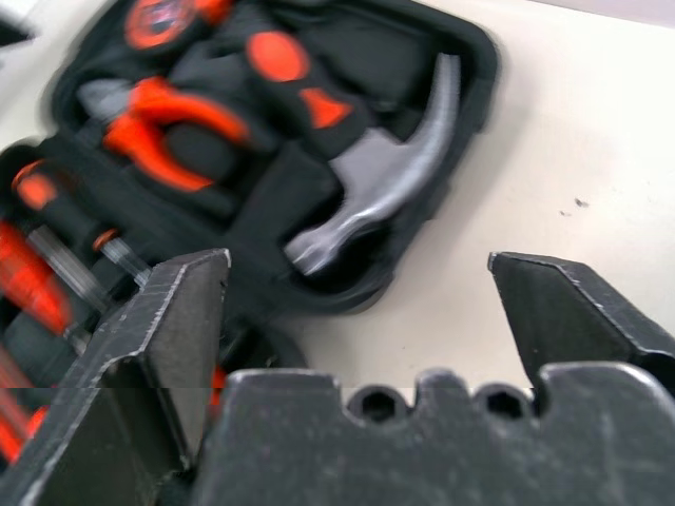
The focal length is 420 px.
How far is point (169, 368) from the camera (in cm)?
6.3
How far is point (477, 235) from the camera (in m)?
0.171
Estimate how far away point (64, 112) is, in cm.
22.6
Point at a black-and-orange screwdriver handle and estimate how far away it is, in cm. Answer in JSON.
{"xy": [329, 116], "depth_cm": 18.1}
